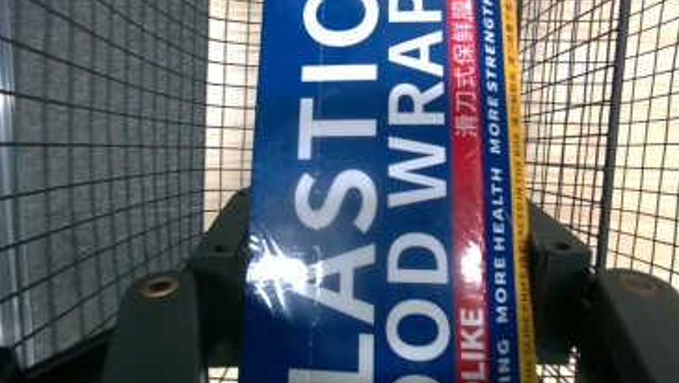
Under 700 mm from the camera, pixel (x=572, y=184)?
=> yes
Under 50 mm from the camera, the box at (x=359, y=149)?
=> no
Under 100 mm from the camera, pixel (x=518, y=192)?
=> yes
Under 43 mm from the camera, pixel (x=547, y=283)?
=> no
